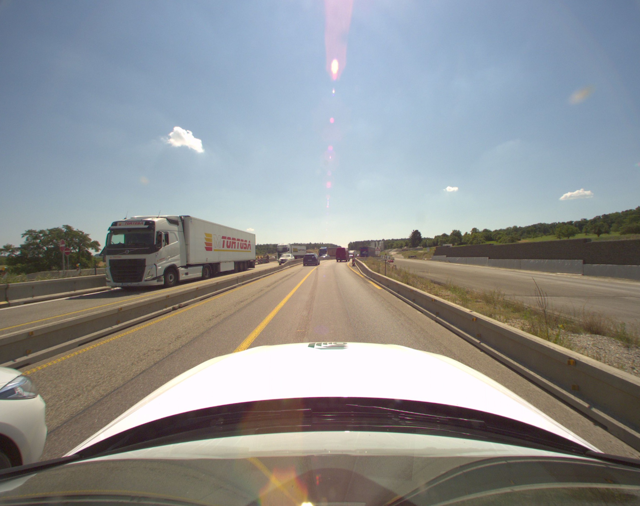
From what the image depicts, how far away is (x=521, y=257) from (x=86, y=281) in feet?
193

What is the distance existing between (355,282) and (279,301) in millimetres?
5615

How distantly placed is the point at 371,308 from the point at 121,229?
13.0 meters

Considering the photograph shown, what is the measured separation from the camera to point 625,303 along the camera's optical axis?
14666 millimetres

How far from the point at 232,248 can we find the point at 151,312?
50.6ft

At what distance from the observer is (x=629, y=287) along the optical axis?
21.3m

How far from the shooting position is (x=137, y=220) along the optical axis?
1271cm

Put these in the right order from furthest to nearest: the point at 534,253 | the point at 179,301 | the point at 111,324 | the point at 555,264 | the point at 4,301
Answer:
the point at 534,253 > the point at 555,264 > the point at 4,301 > the point at 179,301 > the point at 111,324

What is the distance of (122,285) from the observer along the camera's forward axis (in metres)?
11.9

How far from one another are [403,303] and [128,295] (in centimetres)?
1129

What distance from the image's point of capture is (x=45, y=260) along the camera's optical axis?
50.1 meters

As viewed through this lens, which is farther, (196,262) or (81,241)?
(81,241)

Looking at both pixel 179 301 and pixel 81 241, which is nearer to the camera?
pixel 179 301

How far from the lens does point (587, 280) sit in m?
26.2

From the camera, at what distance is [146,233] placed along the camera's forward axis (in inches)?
488

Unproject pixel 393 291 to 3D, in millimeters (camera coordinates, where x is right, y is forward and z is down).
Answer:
(2528, 8744, 1450)

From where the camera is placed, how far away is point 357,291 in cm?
957

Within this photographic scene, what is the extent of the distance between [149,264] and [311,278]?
840cm

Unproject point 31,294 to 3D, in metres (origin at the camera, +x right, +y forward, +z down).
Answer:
(-11.36, 9.30, 1.63)

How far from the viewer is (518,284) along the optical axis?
2266 centimetres

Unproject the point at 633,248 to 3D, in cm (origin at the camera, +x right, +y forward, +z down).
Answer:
(3637, 2814, -31)

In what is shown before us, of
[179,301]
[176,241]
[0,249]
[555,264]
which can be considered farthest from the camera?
[0,249]

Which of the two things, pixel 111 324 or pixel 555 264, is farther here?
pixel 555 264
